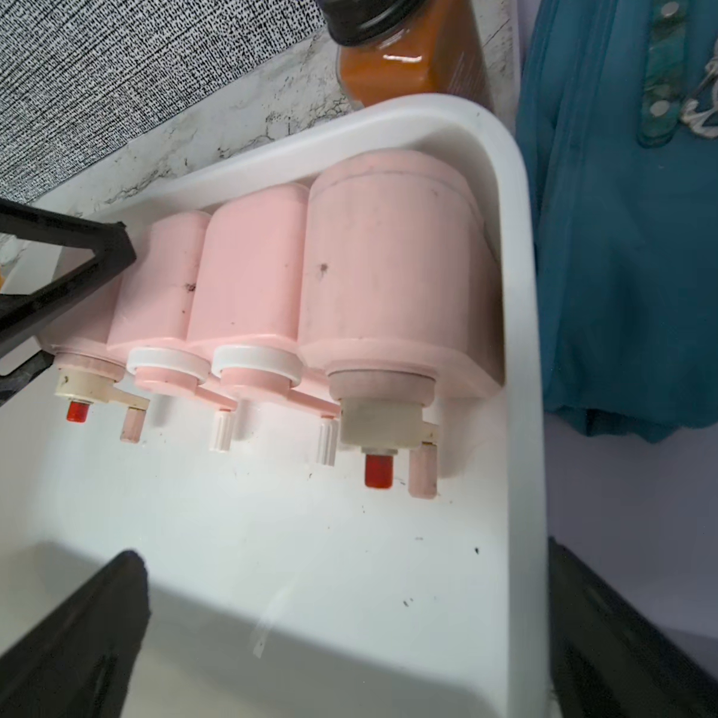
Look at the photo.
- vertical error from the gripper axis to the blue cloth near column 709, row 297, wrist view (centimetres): up by 4.7
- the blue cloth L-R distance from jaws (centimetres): right by 10.9
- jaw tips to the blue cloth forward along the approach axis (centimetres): 5.1
